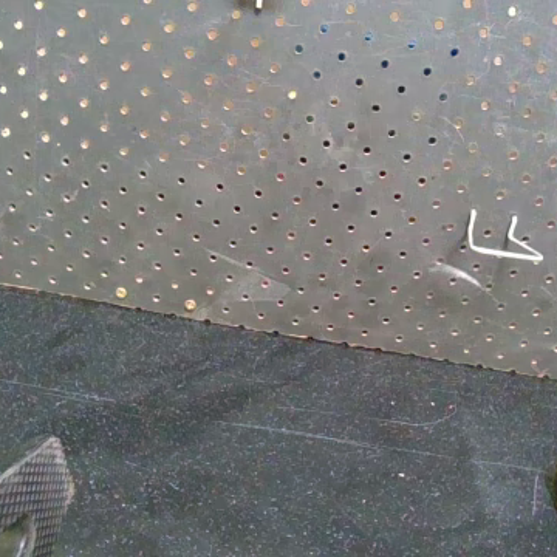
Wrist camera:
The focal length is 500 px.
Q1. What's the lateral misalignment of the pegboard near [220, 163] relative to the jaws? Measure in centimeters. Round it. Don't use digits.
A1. Left seven centimetres.

